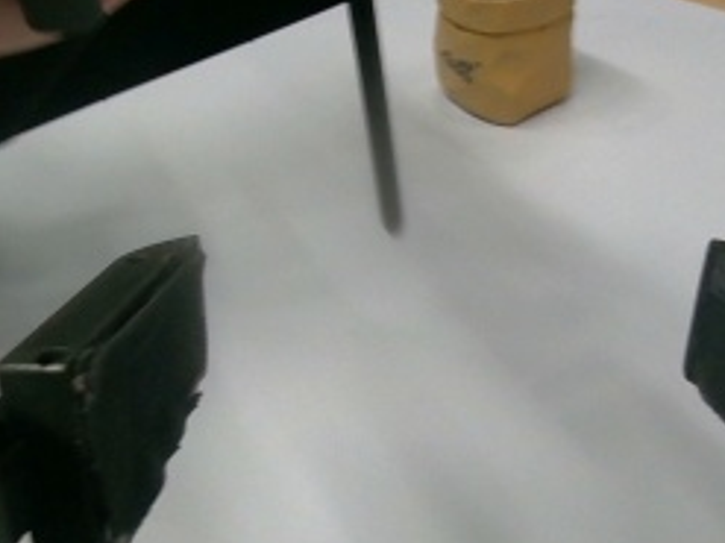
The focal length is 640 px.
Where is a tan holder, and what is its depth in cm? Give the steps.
Pixel: (506, 36)
Edges: (437, 26), (573, 8)
Size in pixels = √((573 - 437)² + (26 - 8)²) = 137 px
Physical size ≈ 7.4 cm
Distance = focal length × physical size / size in pixels = 640 × 7.4 / 137 = 34.6 cm
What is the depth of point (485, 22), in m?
0.329
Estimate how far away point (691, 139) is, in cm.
33.3
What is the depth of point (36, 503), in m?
0.069
